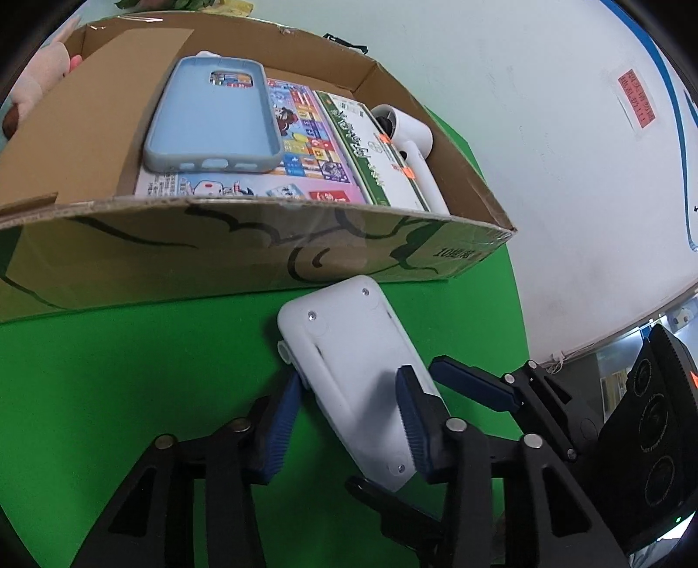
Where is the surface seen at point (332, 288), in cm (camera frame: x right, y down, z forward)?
(-0.9, -0.5, 14.7)

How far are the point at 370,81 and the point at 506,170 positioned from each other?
805 mm

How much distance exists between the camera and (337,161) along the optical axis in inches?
7.09

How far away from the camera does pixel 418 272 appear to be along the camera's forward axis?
0.216 metres

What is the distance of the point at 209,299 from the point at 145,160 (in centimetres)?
8.8

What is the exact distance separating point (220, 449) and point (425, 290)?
0.217 meters

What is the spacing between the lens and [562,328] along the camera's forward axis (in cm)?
143.6

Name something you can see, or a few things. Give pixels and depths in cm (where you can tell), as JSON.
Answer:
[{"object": "green-and-white carton", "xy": [371, 162], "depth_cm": 20.1}, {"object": "colourful picture box", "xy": [301, 149], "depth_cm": 16.7}, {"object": "plush toy", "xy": [39, 83]}, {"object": "light blue phone case", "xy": [214, 118]}, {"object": "white handheld appliance", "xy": [410, 140], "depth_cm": 24.9}, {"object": "cardboard box", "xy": [244, 254], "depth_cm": 11.0}]

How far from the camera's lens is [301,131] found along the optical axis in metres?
0.176

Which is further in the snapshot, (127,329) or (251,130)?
(251,130)

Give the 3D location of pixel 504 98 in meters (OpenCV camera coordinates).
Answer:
(0.558, -0.713, 0.627)

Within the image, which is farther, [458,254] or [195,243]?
[458,254]

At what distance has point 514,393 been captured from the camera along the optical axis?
5.12 inches

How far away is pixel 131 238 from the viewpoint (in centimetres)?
7.0

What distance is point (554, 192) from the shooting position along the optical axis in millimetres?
823

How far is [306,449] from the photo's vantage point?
0.134 metres

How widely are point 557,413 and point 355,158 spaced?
230mm

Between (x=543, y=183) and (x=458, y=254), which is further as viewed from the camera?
(x=543, y=183)
